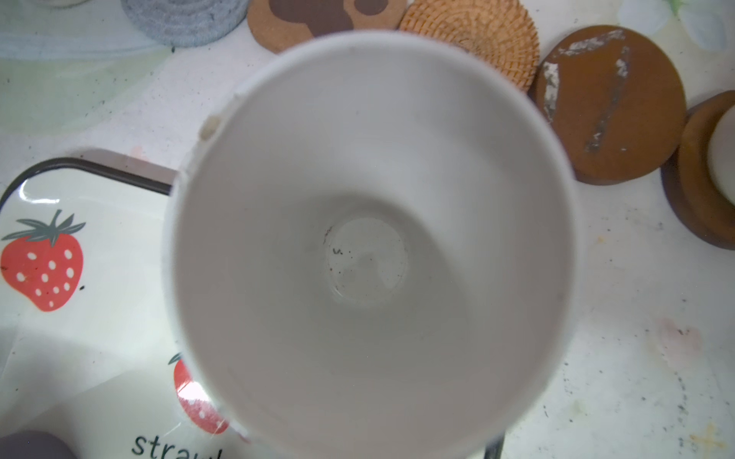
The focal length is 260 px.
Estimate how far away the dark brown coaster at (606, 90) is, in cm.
18.0
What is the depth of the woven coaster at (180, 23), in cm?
19.3
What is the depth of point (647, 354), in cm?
18.5
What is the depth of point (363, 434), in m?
0.058
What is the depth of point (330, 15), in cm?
19.4
